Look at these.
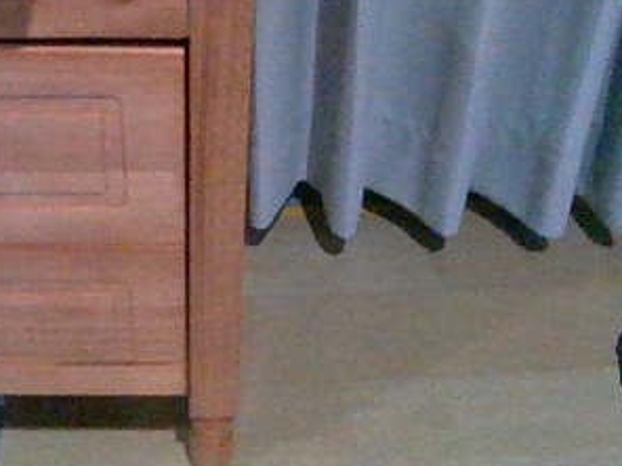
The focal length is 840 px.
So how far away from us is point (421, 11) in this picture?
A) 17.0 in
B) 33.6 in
B) 33.6 in
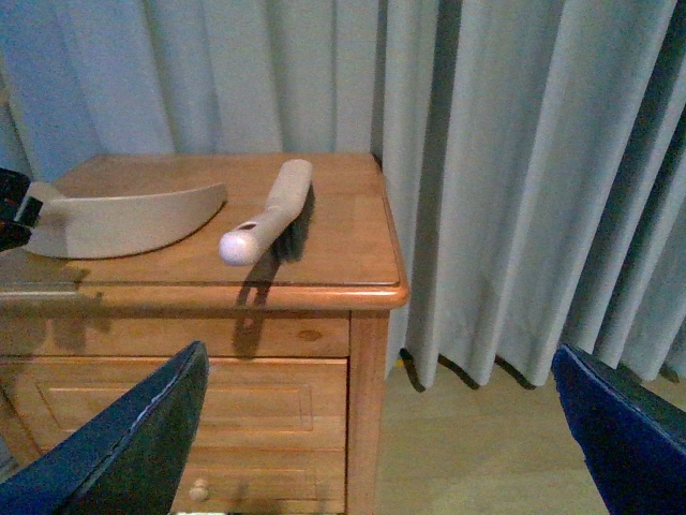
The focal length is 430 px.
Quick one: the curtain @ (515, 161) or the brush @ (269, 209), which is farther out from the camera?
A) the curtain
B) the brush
A) the curtain
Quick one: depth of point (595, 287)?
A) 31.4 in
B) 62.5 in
A) 31.4 in
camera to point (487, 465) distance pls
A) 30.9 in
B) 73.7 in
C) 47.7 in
A) 30.9 in
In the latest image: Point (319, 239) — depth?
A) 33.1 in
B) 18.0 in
B) 18.0 in
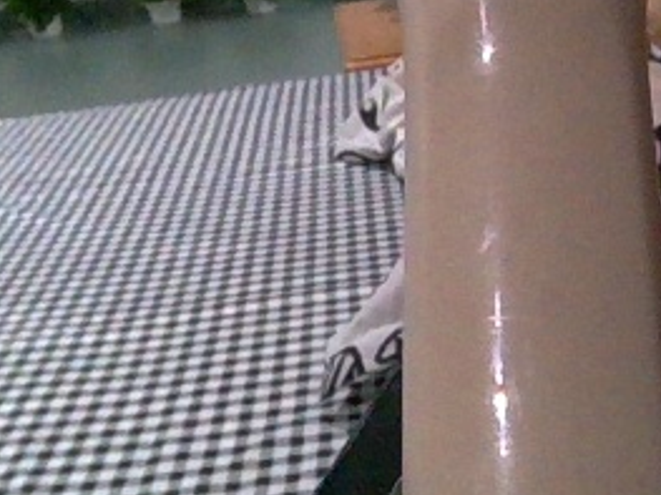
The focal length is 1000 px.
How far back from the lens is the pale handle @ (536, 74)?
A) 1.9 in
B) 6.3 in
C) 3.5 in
C) 3.5 in
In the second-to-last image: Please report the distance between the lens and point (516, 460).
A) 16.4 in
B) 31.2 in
B) 31.2 in
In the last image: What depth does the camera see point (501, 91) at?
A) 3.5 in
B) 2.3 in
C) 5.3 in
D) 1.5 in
A) 3.5 in
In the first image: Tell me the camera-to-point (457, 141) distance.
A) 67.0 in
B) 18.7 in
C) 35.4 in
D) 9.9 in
C) 35.4 in
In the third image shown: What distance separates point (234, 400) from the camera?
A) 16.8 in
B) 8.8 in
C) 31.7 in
C) 31.7 in
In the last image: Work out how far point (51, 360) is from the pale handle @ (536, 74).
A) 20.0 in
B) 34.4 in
B) 34.4 in
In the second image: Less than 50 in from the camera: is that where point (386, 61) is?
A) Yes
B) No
A) Yes
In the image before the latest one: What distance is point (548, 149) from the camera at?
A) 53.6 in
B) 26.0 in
B) 26.0 in
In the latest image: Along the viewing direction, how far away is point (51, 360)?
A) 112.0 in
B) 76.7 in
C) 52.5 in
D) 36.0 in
D) 36.0 in
